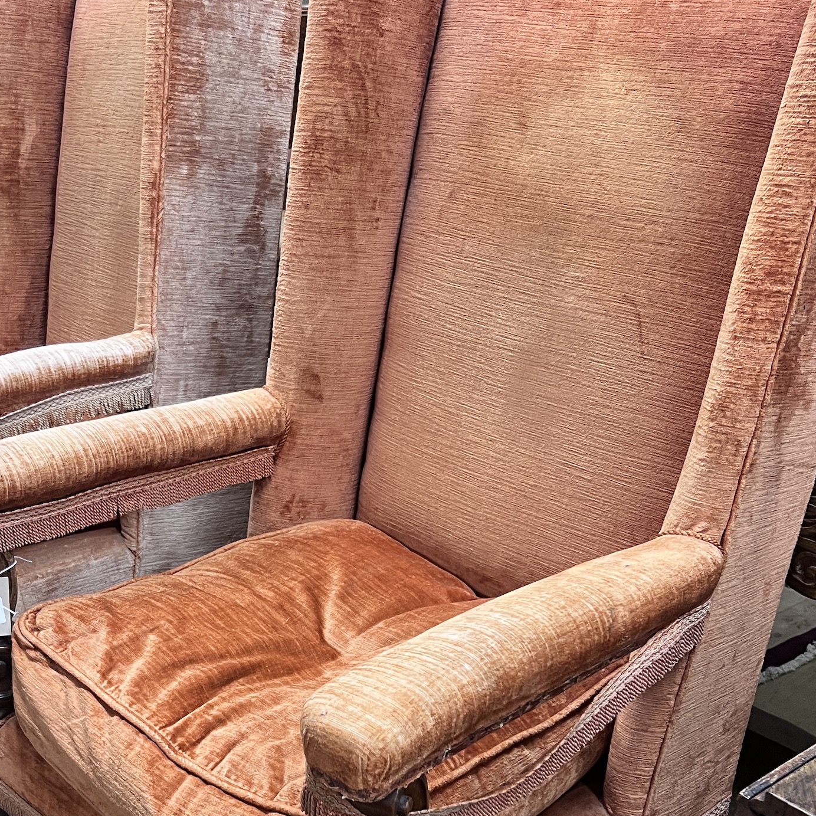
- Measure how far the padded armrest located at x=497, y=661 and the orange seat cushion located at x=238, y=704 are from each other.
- 1.2 ft
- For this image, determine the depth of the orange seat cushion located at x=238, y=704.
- 5.0 ft
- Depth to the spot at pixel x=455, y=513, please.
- 6.0 ft
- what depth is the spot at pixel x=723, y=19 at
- 5.0 ft
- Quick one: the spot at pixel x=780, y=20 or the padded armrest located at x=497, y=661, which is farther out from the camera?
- The spot at pixel x=780, y=20
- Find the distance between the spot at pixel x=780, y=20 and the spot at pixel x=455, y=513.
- 2.0 ft
